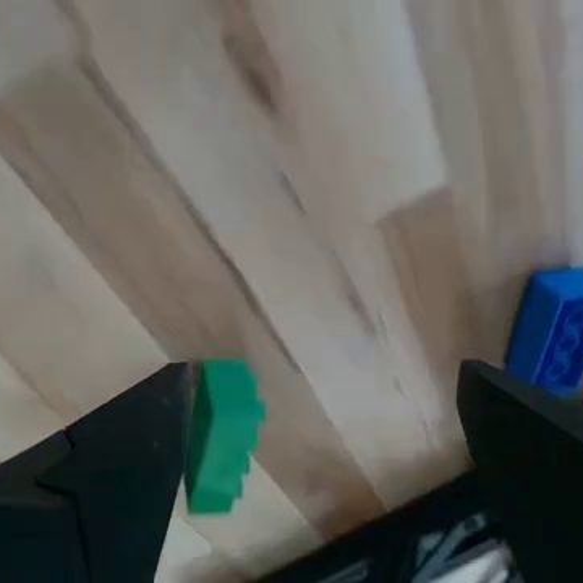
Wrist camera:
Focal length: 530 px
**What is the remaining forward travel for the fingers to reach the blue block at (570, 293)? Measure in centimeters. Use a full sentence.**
The approach depth from the fingertips to the blue block at (570, 293) is about 11.9 cm.

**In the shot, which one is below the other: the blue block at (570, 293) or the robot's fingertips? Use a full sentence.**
In the shot, the robot's fingertips are below the blue block at (570, 293).

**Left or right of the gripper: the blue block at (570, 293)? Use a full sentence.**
Relative to my fingers, the blue block at (570, 293) is on my right.

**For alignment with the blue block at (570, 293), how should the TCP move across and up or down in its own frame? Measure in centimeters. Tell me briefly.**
You'd move 11.7 cm to the right and 2.6 cm down.

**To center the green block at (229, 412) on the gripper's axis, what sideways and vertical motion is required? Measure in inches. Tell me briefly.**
It's 1.2 in to the left and 2.4 in down.

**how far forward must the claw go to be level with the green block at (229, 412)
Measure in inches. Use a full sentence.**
For the fingertips to be even with the green block at (229, 412), the arm must advance 3.2 in.

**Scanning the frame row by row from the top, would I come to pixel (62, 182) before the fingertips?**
Yes.

